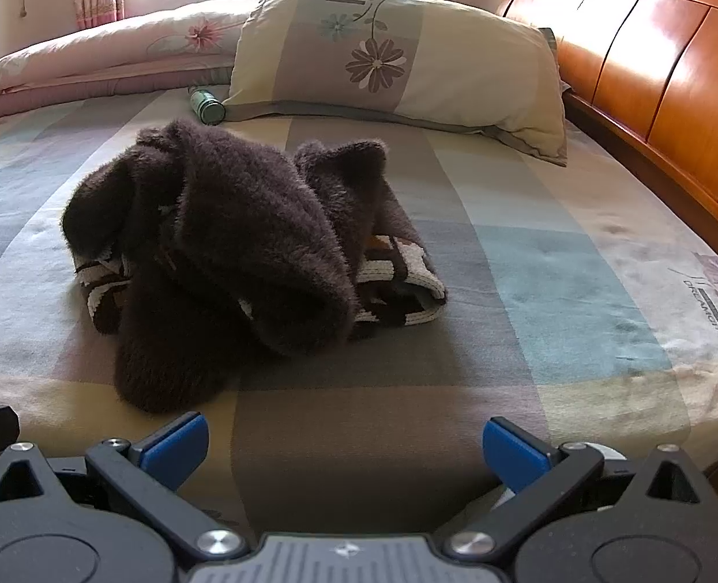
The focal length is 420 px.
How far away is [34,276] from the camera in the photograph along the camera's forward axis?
380mm

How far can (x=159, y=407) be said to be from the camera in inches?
11.17

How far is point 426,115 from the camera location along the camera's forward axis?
2.519 ft

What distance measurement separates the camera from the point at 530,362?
361mm

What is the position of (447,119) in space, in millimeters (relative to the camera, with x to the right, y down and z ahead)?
(169, -329, 772)

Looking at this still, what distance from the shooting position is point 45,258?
0.403 meters

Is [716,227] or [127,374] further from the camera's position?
[716,227]

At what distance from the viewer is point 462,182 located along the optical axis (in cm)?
61.1

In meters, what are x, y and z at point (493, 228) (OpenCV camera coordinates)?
(0.168, -0.079, 0.521)

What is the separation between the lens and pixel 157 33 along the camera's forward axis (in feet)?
2.702

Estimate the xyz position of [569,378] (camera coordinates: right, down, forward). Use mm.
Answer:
(189, 75, 351)

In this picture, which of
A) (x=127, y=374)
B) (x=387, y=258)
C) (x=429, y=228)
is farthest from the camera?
(x=429, y=228)

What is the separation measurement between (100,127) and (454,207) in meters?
0.700

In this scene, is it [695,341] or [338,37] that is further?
[338,37]

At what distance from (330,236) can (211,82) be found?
83.2 centimetres

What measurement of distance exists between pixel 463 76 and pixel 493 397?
64.4 cm

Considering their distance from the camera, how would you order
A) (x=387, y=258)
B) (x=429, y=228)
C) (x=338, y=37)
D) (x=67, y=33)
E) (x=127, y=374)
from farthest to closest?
(x=67, y=33)
(x=338, y=37)
(x=429, y=228)
(x=387, y=258)
(x=127, y=374)

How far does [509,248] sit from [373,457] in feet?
1.028

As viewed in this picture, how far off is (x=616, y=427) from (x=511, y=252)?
9.44 inches

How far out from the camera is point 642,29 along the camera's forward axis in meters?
0.786

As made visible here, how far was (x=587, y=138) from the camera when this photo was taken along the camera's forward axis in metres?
0.922

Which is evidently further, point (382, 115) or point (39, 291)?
point (382, 115)

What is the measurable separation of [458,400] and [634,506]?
0.896 feet
